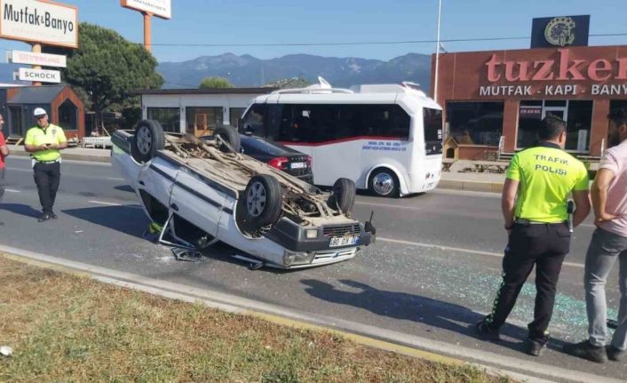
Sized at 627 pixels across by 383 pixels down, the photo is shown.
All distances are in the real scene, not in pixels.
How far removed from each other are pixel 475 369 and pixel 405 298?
1.83m

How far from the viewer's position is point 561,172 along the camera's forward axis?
392 centimetres

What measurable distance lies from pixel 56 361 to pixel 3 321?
3.20ft

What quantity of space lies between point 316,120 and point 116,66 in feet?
114

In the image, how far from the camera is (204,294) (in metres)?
5.32

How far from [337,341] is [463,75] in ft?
74.5

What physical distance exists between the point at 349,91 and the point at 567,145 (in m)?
13.5

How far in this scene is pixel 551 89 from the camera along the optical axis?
23.2 metres

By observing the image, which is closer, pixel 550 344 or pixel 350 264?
pixel 550 344

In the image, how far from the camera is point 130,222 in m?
9.01

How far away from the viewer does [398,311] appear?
5133 millimetres

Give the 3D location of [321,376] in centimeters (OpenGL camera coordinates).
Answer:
(5, -118, -354)

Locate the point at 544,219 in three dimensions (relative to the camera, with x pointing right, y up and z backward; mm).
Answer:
(1666, -205, -3977)

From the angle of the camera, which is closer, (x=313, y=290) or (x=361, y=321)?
(x=361, y=321)

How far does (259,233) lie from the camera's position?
20.2ft

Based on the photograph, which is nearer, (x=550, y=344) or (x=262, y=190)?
(x=550, y=344)

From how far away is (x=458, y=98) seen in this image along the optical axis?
25.1 meters

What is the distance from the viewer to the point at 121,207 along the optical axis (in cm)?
1051

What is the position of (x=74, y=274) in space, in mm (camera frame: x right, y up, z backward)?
(-2445, -844, -5641)

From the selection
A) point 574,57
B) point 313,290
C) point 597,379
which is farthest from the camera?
point 574,57

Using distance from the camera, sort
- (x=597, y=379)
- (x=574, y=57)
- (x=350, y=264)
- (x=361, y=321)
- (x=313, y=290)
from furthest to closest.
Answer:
(x=574, y=57) → (x=350, y=264) → (x=313, y=290) → (x=361, y=321) → (x=597, y=379)

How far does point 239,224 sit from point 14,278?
2302 millimetres

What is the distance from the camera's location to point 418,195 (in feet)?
46.2
